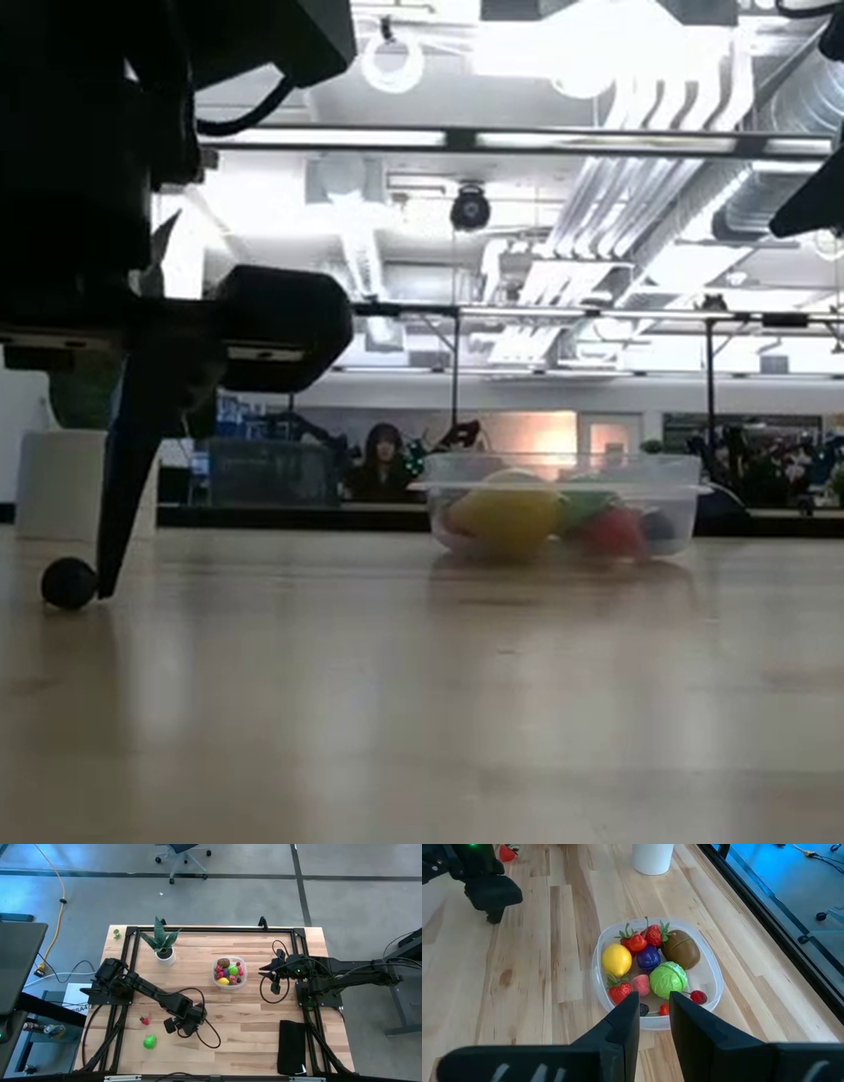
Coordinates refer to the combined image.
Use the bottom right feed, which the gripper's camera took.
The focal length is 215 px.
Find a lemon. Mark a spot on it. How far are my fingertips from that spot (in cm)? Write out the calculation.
Where the fingertips would meet: pixel (656, 1001), depth ≈ 10.9 cm
Lemon: pixel (617, 957), depth ≈ 30.4 cm
Forward = object depth - fingertip depth = 30.4 - 10.9 = 19.5 cm
Right of the fingertips ≈ -3.8 cm
Down from the fingertips ≈ -2.7 cm
Straight-line distance = √(forward² + right² + down²) = √(19.5² + (-3.8)² + (-2.7)²) = 20.0 cm
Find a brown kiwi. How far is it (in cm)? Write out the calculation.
Position in the image: (681, 949)
Edges: (667, 941), (699, 960)
Size in pixels = √((699 - 667)² + (960 - 941)²) = 37 px
True size ≈ 5.4 cm
Depth = focal length × true size / size in pixels = 215 × 5.4 / 37 = 31.4 cm
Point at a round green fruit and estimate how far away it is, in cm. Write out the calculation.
Position in the image: (668, 978)
Edges: (650, 989), (684, 971)
Size in pixels = √((684 - 650)² + (989 - 971)²) = 38 px
True size ≈ 5.3 cm
Depth = focal length × true size / size in pixels = 215 × 5.3 / 38 = 30.0 cm
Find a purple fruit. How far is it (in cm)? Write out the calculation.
Position in the image: (648, 957)
Edges: (639, 967), (657, 951)
Size in pixels = √((657 - 639)² + (967 - 951)²) = 24 px
True size ≈ 3.6 cm
Depth = focal length × true size / size in pixels = 215 × 3.6 / 24 = 32.2 cm
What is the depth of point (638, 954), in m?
0.323
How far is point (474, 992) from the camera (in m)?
0.300
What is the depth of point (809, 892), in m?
2.261
